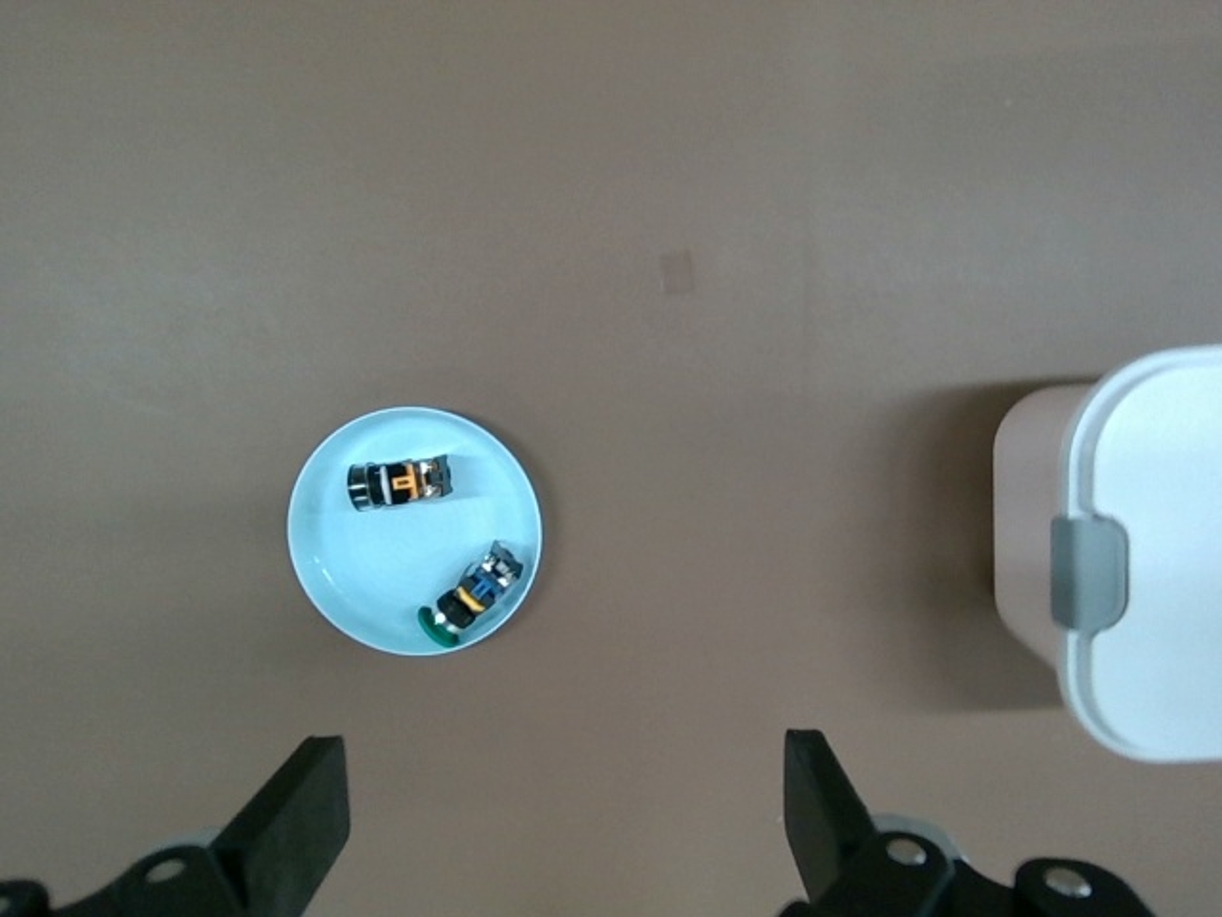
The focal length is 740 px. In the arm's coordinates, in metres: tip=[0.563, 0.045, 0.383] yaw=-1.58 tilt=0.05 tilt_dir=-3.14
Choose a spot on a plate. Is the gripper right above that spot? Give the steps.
Plate: pixel (375, 564)
Spot straight below the gripper: (603, 479)
Gap right in the image ≈ -0.175 m
Gap up in the image ≈ -0.062 m
Image right, in the arm's axes = (cos(yaw), sin(yaw)) = (cos(-1.58), sin(-1.58)) = (-0.009, -1.000)
Image up, in the arm's axes = (-sin(yaw), cos(yaw)) = (1.000, -0.009)
Move = gap right × image right + gap up × image up = -0.175 × (-0.009, -1.000) + (-0.062) × (1.000, -0.009) = (-0.060, 0.176) m
New position = tip + move = (0.563, 0.045) + (-0.060, 0.176) = (0.503, 0.221) m
Length of the move = √((-0.060)² + 0.176²) = 0.186 m
Lined up (within 0.02 m)? 0.186 ≥ 0.02, so no
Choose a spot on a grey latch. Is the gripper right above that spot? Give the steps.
Grey latch: pixel (1093, 543)
Spot straight below the gripper: (603, 479)
Gap right in the image ≈ 0.271 m
Gap up in the image ≈ -0.019 m
Image right, in the arm's axes = (cos(yaw), sin(yaw)) = (cos(-1.58), sin(-1.58)) = (-0.009, -1.000)
Image up, in the arm's axes = (-sin(yaw), cos(yaw)) = (1.000, -0.009)
Move = gap right × image right + gap up × image up = 0.271 × (-0.009, -1.000) + (-0.019) × (1.000, -0.009) = (-0.021, -0.271) m
New position = tip + move = (0.563, 0.045) + (-0.021, -0.271) = (0.542, -0.226) m
Length of the move = √((-0.021)² + (-0.271)²) = 0.272 m
Lined up (within 0.02 m)? 0.272 ≥ 0.02, so no
